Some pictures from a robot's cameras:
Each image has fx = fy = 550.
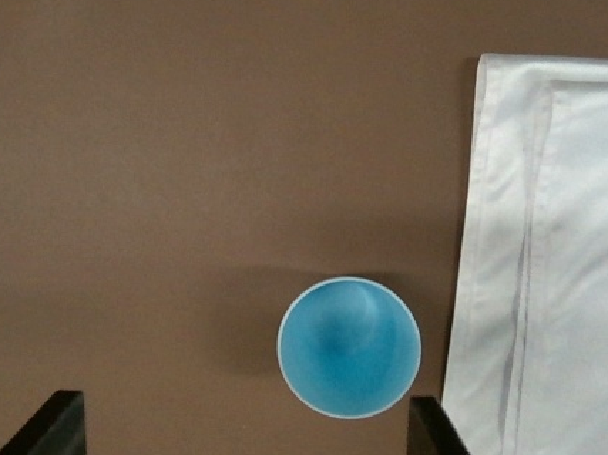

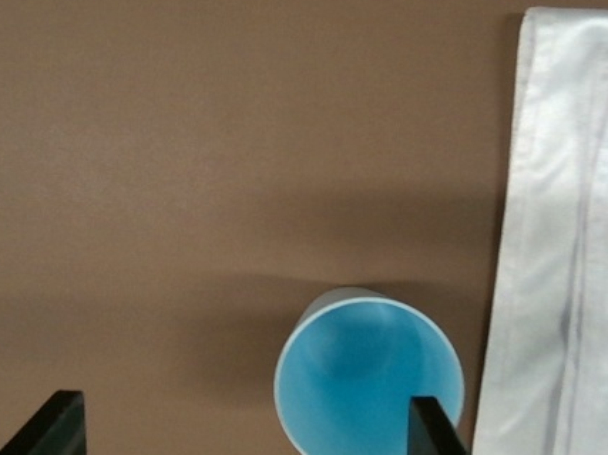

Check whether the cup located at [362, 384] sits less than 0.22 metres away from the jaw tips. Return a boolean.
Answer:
true
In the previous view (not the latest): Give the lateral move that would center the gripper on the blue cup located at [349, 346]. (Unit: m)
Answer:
right 0.056
